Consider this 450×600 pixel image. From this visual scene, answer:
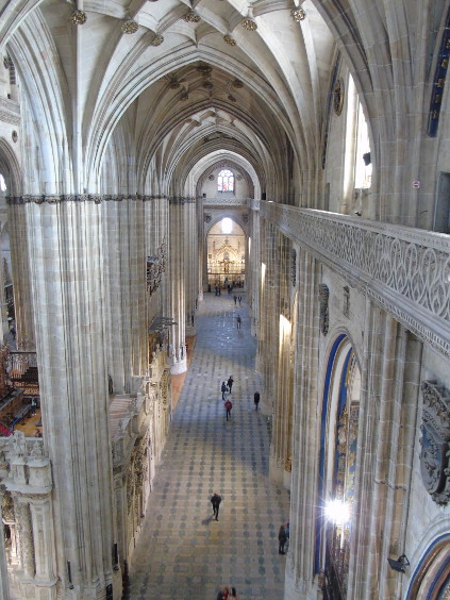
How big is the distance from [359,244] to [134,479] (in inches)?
418

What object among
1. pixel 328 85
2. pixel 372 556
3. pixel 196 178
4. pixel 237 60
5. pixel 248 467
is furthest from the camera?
pixel 196 178

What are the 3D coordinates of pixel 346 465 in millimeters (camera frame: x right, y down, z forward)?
(2327, 3172, 10399)

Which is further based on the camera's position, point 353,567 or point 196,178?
point 196,178

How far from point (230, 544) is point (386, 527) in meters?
9.64

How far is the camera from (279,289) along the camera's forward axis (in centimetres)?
1843

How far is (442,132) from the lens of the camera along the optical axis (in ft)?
17.8

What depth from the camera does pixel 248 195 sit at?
149 feet

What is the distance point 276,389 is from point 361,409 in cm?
1162

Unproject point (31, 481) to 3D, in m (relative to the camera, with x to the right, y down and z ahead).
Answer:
(-4.02, 3.77, 11.36)

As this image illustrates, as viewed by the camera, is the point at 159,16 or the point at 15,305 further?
the point at 15,305

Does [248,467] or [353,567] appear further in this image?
[248,467]

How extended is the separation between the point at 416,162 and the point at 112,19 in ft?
25.7

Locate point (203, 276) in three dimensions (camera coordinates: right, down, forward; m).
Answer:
(-1.85, -2.09, 47.47)

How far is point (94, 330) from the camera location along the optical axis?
37.6 ft

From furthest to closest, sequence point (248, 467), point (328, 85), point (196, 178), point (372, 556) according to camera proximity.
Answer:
point (196, 178) → point (248, 467) → point (328, 85) → point (372, 556)

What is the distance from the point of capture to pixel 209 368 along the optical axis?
1097 inches

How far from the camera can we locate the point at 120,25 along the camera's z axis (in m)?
10.8

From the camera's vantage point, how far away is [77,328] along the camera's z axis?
11156 mm

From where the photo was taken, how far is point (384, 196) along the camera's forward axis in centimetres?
595

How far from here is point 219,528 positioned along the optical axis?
603 inches

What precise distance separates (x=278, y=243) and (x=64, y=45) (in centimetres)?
965

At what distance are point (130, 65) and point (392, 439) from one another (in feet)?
31.9
